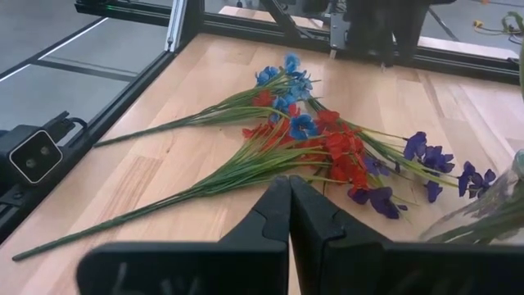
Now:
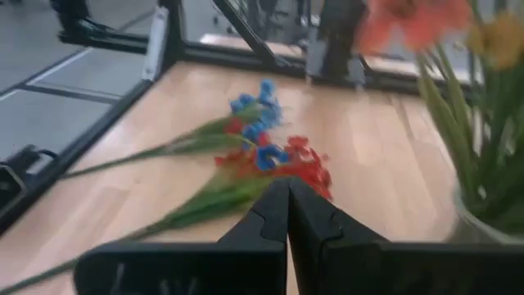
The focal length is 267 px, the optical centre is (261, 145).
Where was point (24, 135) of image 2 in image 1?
[41, 110]
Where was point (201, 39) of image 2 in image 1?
[222, 11]
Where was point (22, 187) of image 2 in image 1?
[60, 152]
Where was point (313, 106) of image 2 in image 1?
[339, 80]
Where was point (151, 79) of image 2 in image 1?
[173, 50]
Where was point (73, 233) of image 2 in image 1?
[110, 198]
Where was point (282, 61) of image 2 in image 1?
[305, 34]
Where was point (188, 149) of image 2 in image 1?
[216, 120]
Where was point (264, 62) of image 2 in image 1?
[286, 34]
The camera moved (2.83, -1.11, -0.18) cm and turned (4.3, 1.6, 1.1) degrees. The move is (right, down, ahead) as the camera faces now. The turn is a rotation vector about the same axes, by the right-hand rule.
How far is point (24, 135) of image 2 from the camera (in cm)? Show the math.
Match in image 1: (41, 110)
Lens distortion: small
Corrected for the turn = (41, 110) rotated by (-4.3, -1.6, -1.1) degrees = (29, 134)
Shift in x = 29 - 24 = 5 px, too small to triangulate
Estimated depth ~ 152.6 cm
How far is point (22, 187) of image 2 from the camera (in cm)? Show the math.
Match in image 1: (60, 152)
Lens distortion: small
Corrected for the turn = (60, 152) rotated by (-4.3, -1.6, -1.1) degrees = (47, 177)
Shift in x = 47 - 22 = 25 px
Pixels from centre = 47 - 261 = -214 px
Depth = (focal length * move right - pixels from centre * move ahead) / shift = (267 * 2.83 - (-214) * (-0.18)) / 25 = (755.61 - 38.52) / 25 = 717.09 / 25 = 28.7 cm
